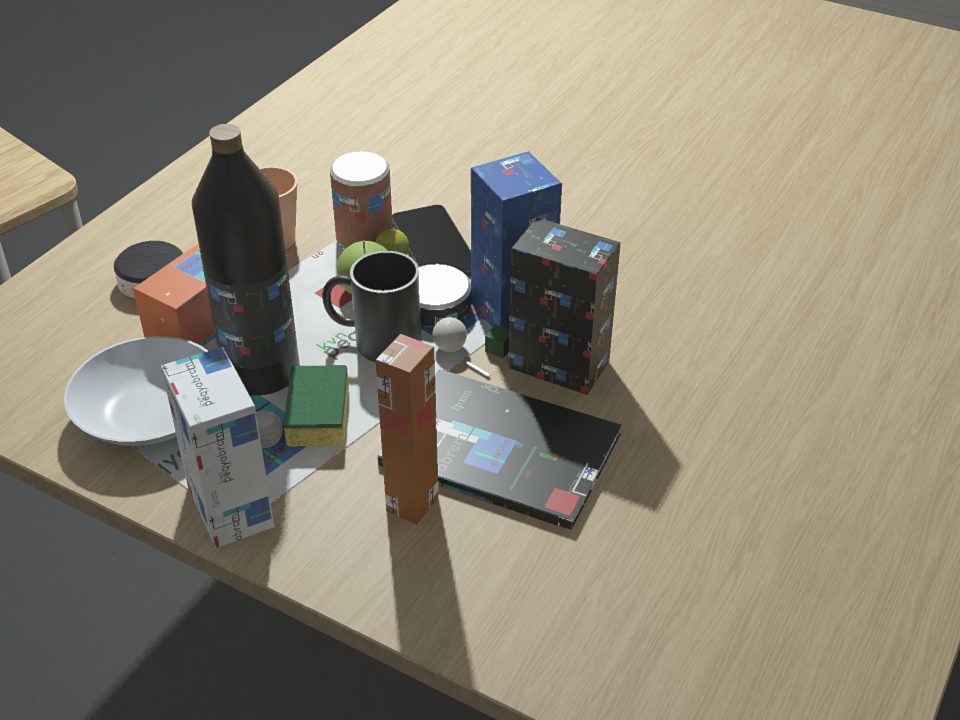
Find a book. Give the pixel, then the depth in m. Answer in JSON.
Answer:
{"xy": [518, 449], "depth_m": 1.305}

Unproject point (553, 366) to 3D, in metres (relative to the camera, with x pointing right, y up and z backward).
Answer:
(0.082, -0.007, -1.386)

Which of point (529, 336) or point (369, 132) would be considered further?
point (369, 132)

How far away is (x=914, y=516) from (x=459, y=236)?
66.0 cm

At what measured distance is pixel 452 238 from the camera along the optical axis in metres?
1.597

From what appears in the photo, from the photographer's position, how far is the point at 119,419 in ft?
4.430

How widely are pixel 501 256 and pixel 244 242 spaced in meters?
0.293

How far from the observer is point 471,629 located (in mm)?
1151

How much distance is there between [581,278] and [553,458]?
0.189m

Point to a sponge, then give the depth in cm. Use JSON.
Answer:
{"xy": [316, 405], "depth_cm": 132.5}

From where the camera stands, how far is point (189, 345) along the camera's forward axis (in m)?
1.393

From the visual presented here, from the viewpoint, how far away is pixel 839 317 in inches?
58.76

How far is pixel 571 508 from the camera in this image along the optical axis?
124.4 centimetres

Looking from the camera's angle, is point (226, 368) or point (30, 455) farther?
point (30, 455)

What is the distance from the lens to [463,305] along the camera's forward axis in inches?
57.79

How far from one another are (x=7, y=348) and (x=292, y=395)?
0.368m

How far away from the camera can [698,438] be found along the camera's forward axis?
4.391 ft

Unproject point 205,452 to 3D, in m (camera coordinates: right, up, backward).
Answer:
(-0.251, -0.085, -1.137)
